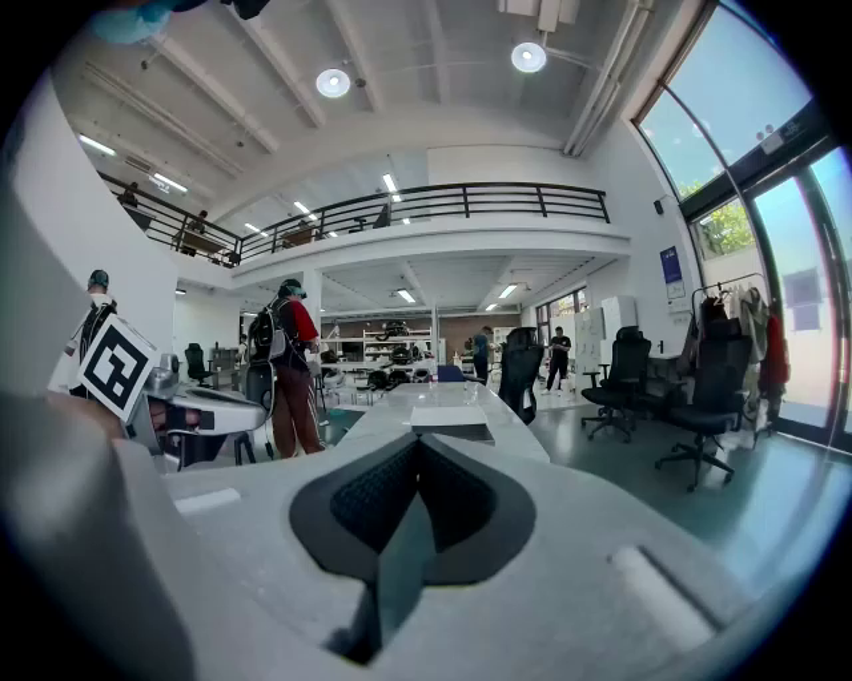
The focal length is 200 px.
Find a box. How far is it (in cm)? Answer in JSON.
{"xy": [447, 424], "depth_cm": 58.0}
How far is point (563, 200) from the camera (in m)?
2.606
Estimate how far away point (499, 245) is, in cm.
257.9
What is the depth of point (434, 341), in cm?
281.2
